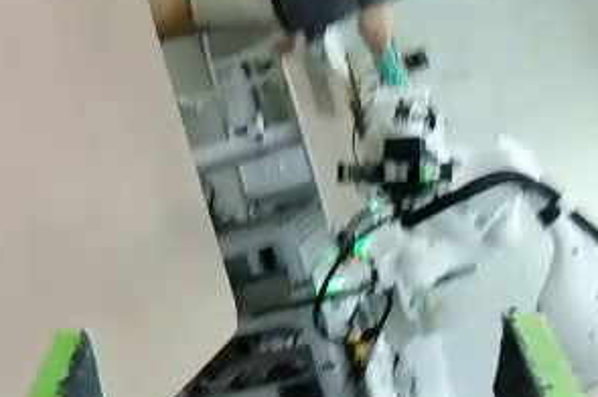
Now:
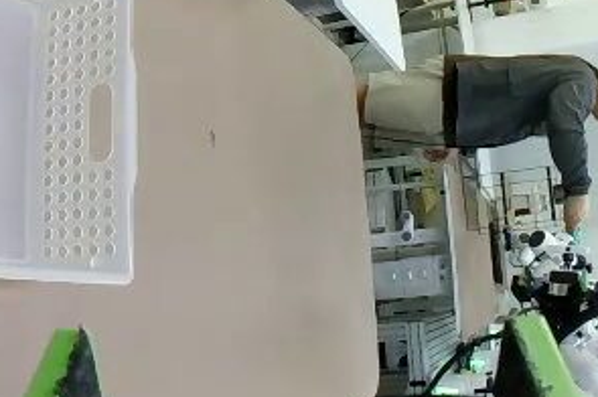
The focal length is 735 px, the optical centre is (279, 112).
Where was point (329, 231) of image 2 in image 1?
[133, 177]
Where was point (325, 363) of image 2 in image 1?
[157, 324]
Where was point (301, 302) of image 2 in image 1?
[110, 268]
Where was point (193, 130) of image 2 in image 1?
out of view
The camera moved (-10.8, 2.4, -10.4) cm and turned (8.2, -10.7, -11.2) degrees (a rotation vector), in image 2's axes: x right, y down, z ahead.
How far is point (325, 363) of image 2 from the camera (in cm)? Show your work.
Same point in image 1: (157, 324)
Lens distortion: too large to triangulate
Estimated depth ≈ 91.0 cm
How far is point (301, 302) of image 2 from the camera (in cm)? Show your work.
Same point in image 1: (110, 268)
Lens distortion: too large to triangulate
Estimated depth ≈ 86.9 cm
